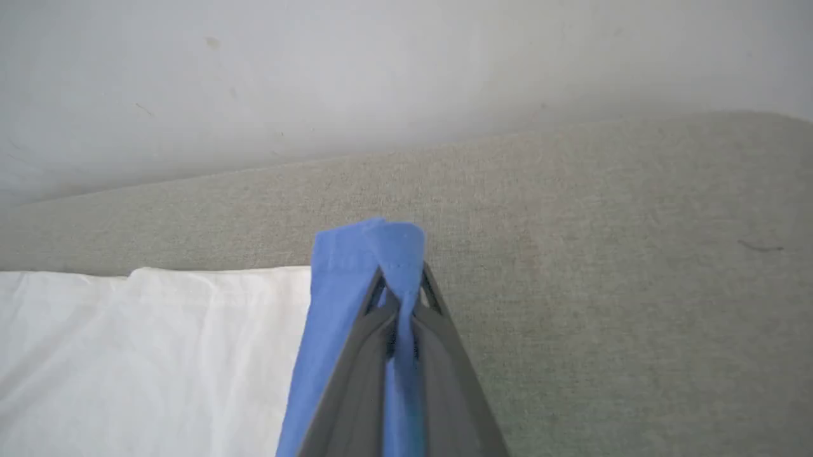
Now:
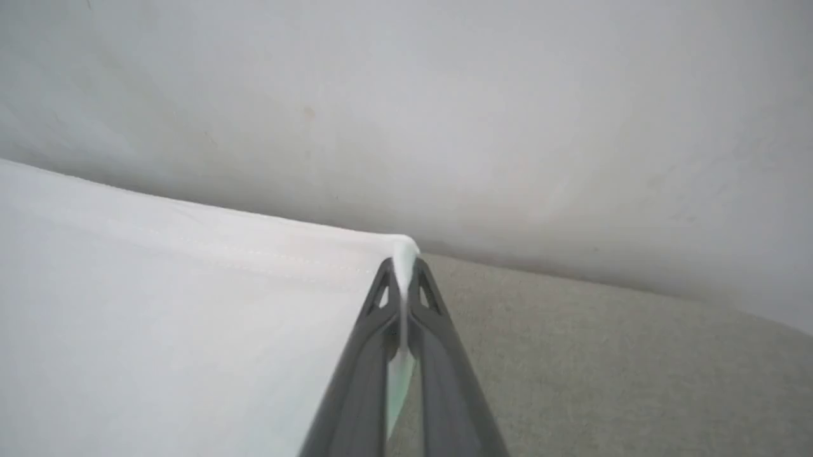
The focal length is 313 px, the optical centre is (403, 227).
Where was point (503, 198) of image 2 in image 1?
[427, 73]
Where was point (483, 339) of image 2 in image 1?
[424, 193]
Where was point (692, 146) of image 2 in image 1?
out of view
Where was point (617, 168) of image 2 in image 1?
out of view
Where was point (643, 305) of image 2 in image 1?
[580, 125]
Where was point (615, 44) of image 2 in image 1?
out of view
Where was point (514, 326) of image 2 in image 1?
[452, 176]
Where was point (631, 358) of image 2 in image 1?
[568, 168]
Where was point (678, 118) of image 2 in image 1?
out of view
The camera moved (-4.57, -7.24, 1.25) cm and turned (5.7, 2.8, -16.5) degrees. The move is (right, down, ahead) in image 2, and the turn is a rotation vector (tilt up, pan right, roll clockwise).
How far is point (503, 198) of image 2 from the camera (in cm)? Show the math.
Match in image 1: (427, 73)
Lens distortion: small
With the camera's turn undone = (427, 73) rotated by (-5.7, -2.8, 16.5) degrees = (448, 121)
Disparity in y = 121 − 198 = -77 px
Pixels from centre = 121 − 227 = -106 px
Depth = (focal length × move down − pixels from centre × move ahead) ÷ disparity = (313 × (-7.24) − (-106) × 1.25) ÷ (-77) = (-2266.12 − (-132.5)) ÷ (-77) = -2133.62 ÷ (-77) = 27.7 cm
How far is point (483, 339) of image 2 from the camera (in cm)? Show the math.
Match in image 1: (424, 193)
Lens distortion: small
With the camera's turn undone = (424, 193) rotated by (-5.7, -2.8, 16.5) degrees = (413, 229)
Disparity in y = 229 − 339 = -110 px
Pixels from centre = 229 − 227 = 2 px
Depth = (focal length × move down − pixels from centre × move ahead) ÷ disparity = (313 × (-7.24) − 2 × 1.25) ÷ (-110) = (-2266.12 − 2.5) ÷ (-110) = -2268.62 ÷ (-110) = 20.6 cm
